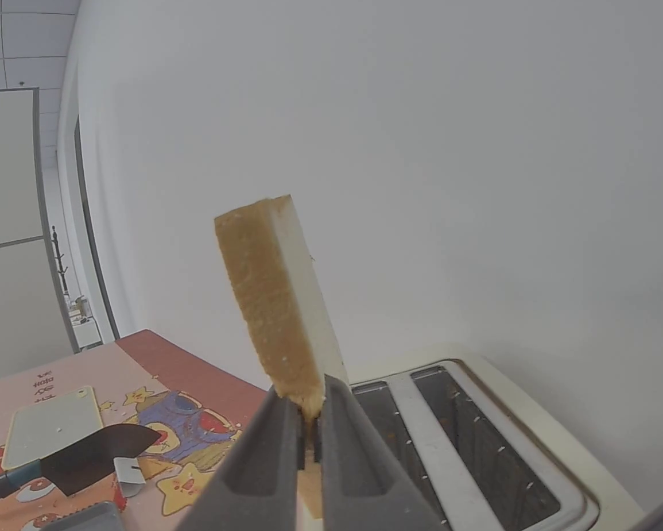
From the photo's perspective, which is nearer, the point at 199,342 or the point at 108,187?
the point at 199,342

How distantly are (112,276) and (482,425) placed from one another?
1.615 metres

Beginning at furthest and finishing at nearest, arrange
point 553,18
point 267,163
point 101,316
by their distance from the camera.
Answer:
point 101,316 → point 267,163 → point 553,18

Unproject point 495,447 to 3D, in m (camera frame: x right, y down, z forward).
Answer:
(0.082, 0.092, 0.130)

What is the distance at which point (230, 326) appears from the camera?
52.5 cm

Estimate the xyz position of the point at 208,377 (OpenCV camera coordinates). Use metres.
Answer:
(-0.250, 0.238, 0.580)

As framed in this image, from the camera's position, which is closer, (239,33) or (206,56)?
(239,33)

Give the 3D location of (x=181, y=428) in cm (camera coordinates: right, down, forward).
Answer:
(-23.3, 26.7, 41.7)

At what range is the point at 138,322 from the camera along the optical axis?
106.3 centimetres

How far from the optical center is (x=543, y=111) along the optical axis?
0.167m

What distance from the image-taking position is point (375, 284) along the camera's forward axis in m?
0.302

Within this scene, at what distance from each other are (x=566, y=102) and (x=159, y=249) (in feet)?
2.635

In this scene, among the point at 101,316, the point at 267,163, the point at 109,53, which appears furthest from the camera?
the point at 101,316

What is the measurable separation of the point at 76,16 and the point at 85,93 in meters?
1.241

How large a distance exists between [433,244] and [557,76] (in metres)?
0.163

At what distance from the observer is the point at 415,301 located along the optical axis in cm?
27.8

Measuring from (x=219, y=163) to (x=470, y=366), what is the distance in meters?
0.418

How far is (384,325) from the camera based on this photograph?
308 millimetres

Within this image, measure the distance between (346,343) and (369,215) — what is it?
155 millimetres

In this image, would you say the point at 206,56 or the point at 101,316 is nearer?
the point at 206,56

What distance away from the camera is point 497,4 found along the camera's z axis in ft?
0.508

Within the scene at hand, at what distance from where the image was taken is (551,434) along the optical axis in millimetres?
123

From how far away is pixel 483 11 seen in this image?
163mm
